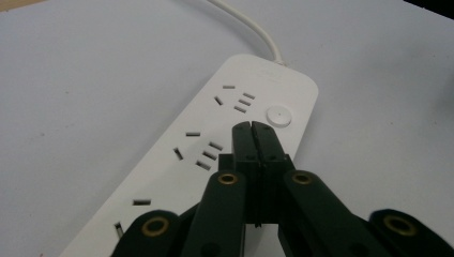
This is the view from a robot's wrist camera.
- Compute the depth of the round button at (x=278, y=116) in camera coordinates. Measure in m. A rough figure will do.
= 0.13
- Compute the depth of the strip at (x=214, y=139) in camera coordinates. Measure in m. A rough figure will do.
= 0.12
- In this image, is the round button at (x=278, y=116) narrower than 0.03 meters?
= yes
